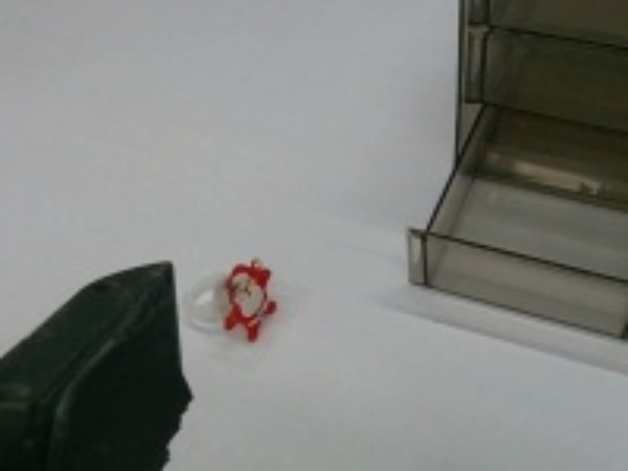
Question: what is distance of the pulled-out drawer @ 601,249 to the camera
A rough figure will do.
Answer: 10 inches

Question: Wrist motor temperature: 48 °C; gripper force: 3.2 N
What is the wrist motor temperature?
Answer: The wrist motor temperature is 48 °C.

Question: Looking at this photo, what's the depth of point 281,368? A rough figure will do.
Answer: 9 inches

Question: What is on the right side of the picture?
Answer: It is a clear, smoky plastic drawer unit with one drawer pulled out.

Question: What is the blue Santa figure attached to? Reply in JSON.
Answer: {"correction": "The Santa figure is red and white, not blue.", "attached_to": "a clear ring"}

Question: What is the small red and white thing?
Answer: A Santa Claus figure

